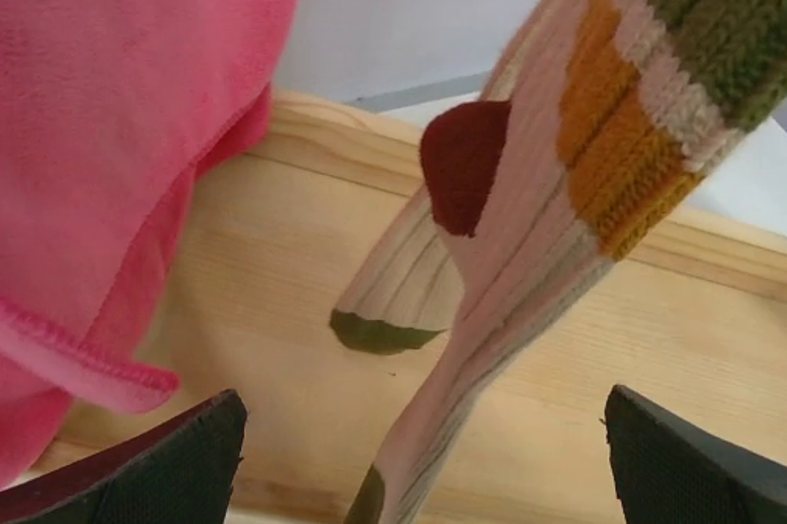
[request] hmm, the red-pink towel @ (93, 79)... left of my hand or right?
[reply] Left.
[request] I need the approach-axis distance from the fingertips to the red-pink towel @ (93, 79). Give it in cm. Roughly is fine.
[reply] 8 cm.
